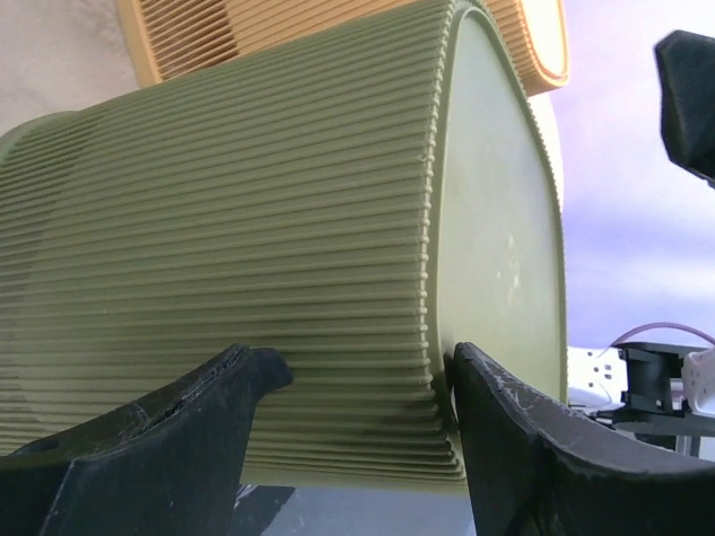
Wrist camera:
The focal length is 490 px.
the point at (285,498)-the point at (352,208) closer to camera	The point at (352,208)
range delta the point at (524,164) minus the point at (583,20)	-36cm
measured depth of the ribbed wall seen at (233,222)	16cm
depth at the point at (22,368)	19cm
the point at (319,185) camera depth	15cm
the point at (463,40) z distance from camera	17cm
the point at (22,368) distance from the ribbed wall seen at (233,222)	11cm
